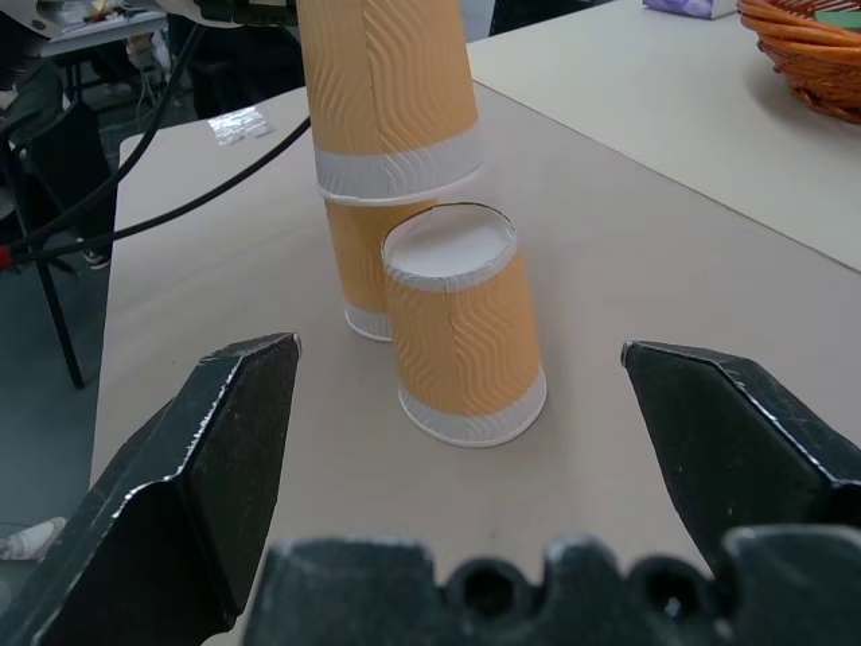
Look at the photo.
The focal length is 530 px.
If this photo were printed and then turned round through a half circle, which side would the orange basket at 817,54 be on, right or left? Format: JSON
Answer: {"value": "left"}
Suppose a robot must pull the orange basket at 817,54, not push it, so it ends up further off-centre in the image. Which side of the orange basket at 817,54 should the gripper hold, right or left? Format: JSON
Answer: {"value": "right"}
